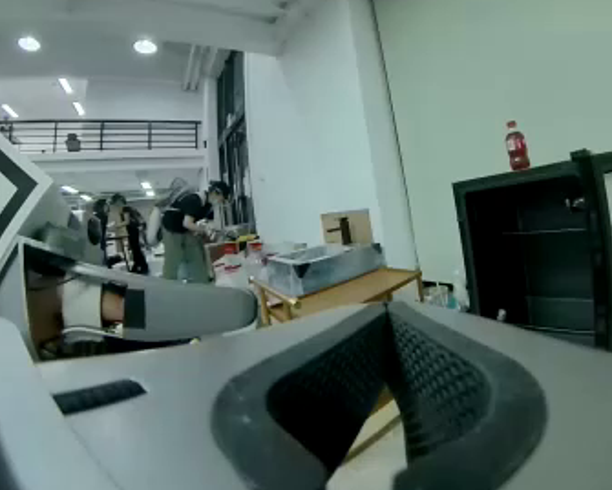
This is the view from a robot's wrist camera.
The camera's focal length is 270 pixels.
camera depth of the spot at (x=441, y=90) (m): 1.2
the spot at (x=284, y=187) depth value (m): 2.6
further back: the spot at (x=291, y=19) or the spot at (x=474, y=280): spot at (x=291, y=19)
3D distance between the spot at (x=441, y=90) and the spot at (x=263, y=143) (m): 2.1
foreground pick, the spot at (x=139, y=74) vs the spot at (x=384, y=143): spot at (x=384, y=143)
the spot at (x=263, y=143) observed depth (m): 2.9
